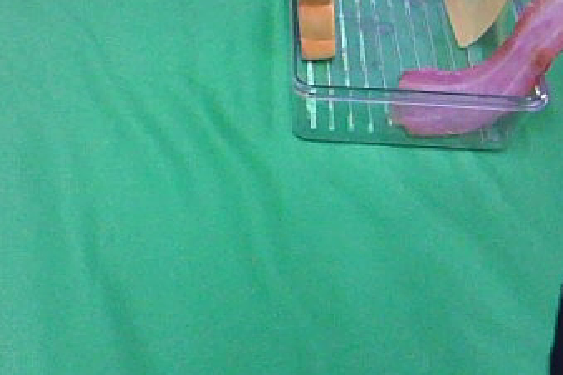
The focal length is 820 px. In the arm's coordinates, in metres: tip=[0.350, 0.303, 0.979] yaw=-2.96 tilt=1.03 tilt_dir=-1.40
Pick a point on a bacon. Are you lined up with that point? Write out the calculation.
Bacon: at (555, 17)
Going straight down, the gripper lands: below the picture
Error right in the picture ≈ 0.182 m
Error up in the picture ≈ 0.257 m
Picture right, in the arm's axes = (cos(yaw), sin(yaw)) = (cos(-2.96), sin(-2.96)) = (-0.984, -0.181)
Picture up, in the arm's axes = (-sin(yaw), cos(yaw)) = (0.181, -0.984)
Move = error right × picture right + error up × picture up = 0.182 × (-0.984, -0.181) + 0.257 × (0.181, -0.984) = (-0.133, -0.286) m
New position = tip + move = (0.350, 0.303) + (-0.133, -0.286) = (0.217, 0.017) m
Distance to move = √((-0.133)² + (-0.286)²) = 0.315 m
Lined up (within 0.02 m)? 0.315 ≥ 0.02, so no
